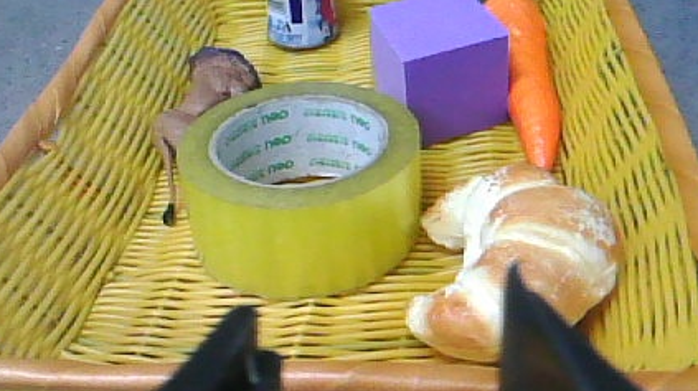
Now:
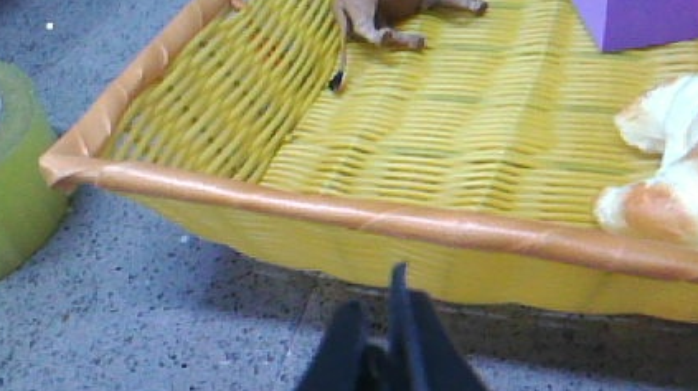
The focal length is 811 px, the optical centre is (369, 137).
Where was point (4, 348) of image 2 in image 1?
out of view
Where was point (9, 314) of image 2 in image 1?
out of view
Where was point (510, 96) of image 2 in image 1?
hidden
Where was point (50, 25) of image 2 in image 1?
out of view
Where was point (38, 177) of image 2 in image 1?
out of view
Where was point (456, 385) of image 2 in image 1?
on the gripper
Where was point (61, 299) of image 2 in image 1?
out of view
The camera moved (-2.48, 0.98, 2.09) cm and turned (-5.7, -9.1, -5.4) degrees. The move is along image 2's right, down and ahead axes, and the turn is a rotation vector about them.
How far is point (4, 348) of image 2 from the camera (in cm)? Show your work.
Same point in image 1: out of view, so can't triangulate
Estimated depth ≈ 30.5 cm
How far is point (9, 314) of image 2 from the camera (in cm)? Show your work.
Same point in image 1: out of view, so can't triangulate
Estimated depth ≈ 31.8 cm
